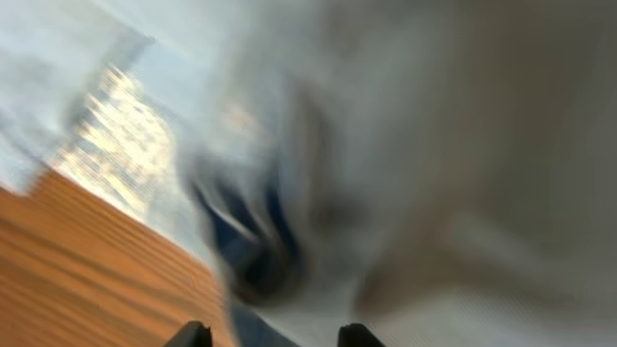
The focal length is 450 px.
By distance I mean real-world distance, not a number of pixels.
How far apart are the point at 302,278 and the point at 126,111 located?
0.074 metres

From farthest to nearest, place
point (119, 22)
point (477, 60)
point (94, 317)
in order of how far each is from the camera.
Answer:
point (94, 317), point (119, 22), point (477, 60)

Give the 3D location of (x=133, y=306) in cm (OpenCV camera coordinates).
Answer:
(-6.6, 5.0, 16.4)

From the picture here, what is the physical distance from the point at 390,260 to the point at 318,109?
1.79 inches

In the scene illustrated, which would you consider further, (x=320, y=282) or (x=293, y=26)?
(x=320, y=282)

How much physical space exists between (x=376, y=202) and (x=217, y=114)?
0.162 feet

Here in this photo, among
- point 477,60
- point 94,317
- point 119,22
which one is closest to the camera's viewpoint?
point 477,60

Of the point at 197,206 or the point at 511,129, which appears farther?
the point at 197,206

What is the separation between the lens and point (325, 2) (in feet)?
0.345

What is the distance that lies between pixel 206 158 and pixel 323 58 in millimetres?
45

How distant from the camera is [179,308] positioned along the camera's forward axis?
0.515 ft

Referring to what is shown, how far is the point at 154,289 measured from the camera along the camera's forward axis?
0.157 meters

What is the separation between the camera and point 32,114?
0.475ft

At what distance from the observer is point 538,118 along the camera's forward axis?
0.101 metres

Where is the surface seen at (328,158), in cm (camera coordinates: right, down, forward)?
(0.5, -0.4, 11.9)

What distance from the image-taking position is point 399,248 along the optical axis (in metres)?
0.122

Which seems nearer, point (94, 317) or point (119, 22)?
point (119, 22)

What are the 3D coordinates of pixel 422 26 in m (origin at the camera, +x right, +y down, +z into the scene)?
(0.025, -0.032, 0.101)

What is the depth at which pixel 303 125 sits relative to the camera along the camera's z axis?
0.385 ft

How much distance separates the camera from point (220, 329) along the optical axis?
0.154m

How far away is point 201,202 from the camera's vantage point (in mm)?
136

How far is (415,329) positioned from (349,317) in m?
0.019

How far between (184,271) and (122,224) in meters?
0.027
